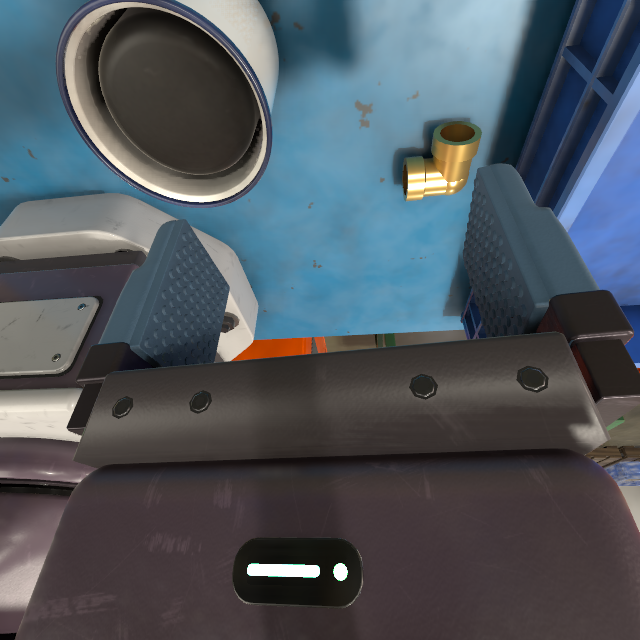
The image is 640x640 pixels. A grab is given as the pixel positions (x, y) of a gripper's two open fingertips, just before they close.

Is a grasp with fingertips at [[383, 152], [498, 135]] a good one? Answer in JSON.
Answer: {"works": true}

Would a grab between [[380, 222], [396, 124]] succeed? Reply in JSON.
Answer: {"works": false, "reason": "slips"}

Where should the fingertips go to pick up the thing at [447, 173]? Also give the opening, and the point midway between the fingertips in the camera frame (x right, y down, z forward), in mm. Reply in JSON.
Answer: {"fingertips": [[437, 93], [444, 202]], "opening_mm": 81, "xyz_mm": [83, -113, 240]}

